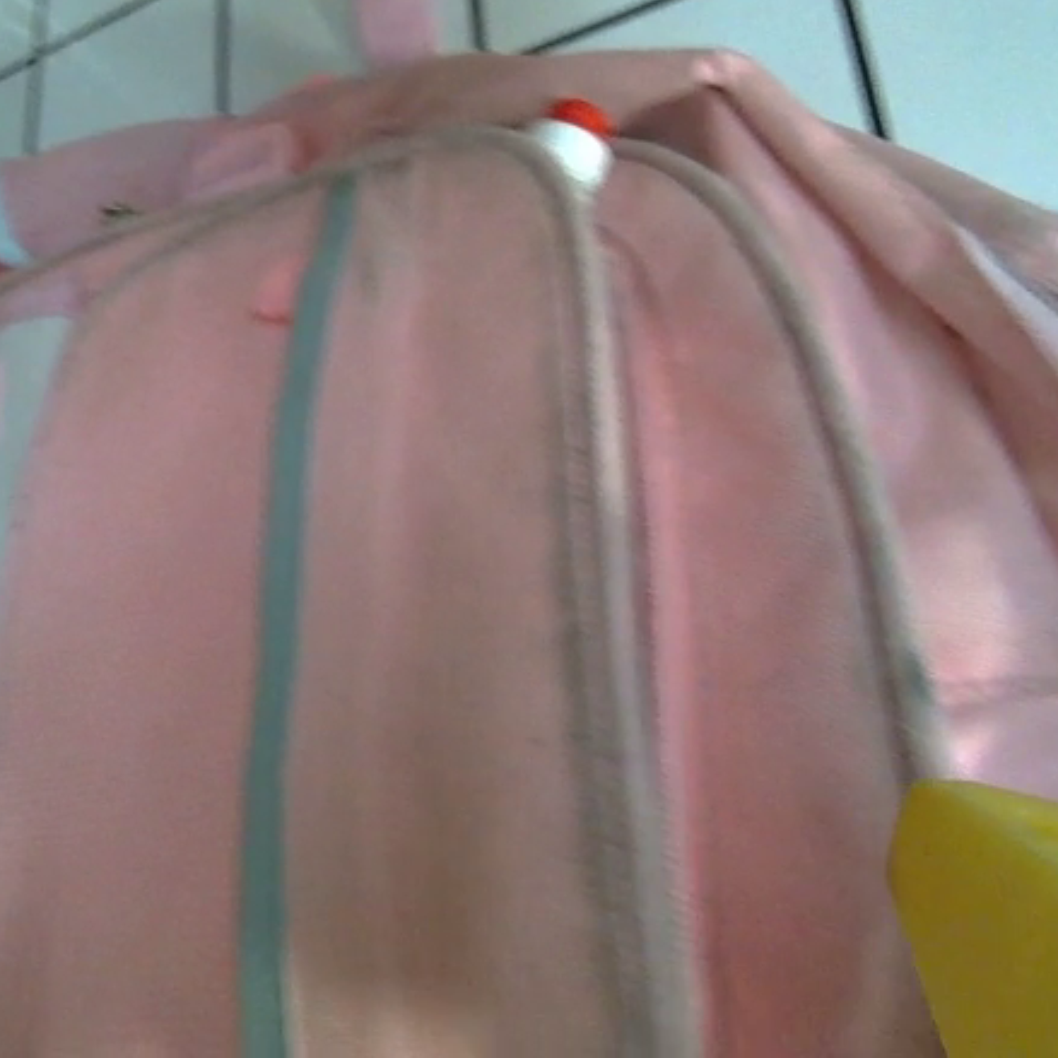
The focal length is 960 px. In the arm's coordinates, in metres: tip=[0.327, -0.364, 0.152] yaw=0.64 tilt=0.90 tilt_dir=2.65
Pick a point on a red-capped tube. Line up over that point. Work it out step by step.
Red-capped tube: at (577, 136)
Spot straight below the gripper: (554, 825)
Gap right in the picture ≈ 0.005 m
Gap up in the picture ≈ 0.119 m
Picture right, in the arm's axes = (cos(yaw), sin(yaw)) = (cos(0.64), sin(0.64)) = (0.802, 0.597)
Picture up, in the arm's axes = (-sin(yaw), cos(yaw)) = (-0.597, 0.802)
Move = gap right · picture right + gap up · picture up = 0.005 · (0.802, 0.597) + 0.119 · (-0.597, 0.802) = (-0.067, 0.098) m
New position = tip + move = (0.327, -0.364) + (-0.067, 0.098) = (0.260, -0.266) m
Distance to move = √((-0.067)² + 0.098²) = 0.119 m
Lined up already (within 0.02 m)? 0.119 ≥ 0.02, so no
